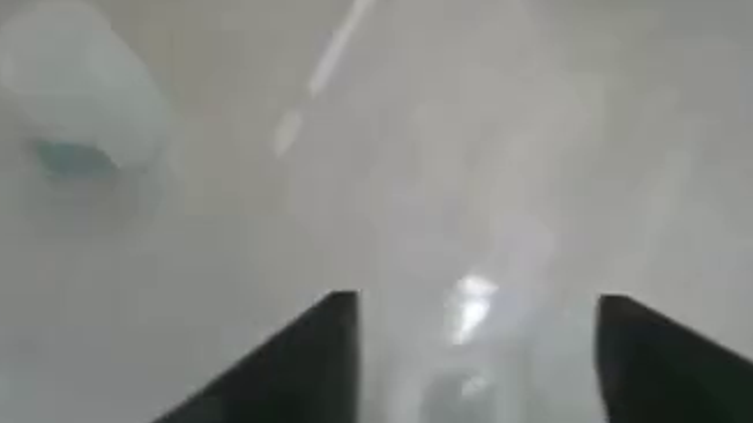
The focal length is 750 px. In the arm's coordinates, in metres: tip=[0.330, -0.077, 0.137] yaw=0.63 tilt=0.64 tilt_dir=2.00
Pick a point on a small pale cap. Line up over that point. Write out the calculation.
Small pale cap: pixel (456, 412)
Going straight down, the gripper lands at: (387, 366)
Error right in the picture ≈ 0.022 m
Error up in the picture ≈ -0.014 m
Picture right, in the arm's axes = (cos(yaw), sin(yaw)) = (cos(0.63), sin(0.63)) = (0.808, 0.589)
Picture up, in the arm's axes = (-sin(yaw), cos(yaw)) = (-0.589, 0.808)
Move = error right · picture right + error up · picture up = 0.022 · (0.808, 0.589) + (-0.014) · (-0.589, 0.808) = (0.026, 0.002) m
New position = tip + move = (0.330, -0.077) + (0.026, 0.002) = (0.356, -0.075) m
Length of the move = √(0.026² + 0.002²) = 0.026 m
Lined up to begin with (within 0.02 m)? 0.026 ≥ 0.02, so no
